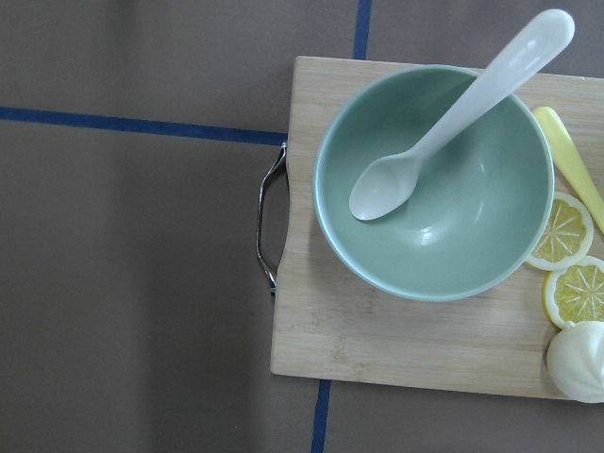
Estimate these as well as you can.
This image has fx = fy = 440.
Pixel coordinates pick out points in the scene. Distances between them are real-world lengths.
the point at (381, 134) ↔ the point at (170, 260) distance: 18.8cm
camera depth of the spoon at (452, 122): 25.4cm
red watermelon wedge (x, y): Not in this picture
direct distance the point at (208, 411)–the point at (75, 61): 29.4cm
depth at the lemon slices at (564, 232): 32.1cm
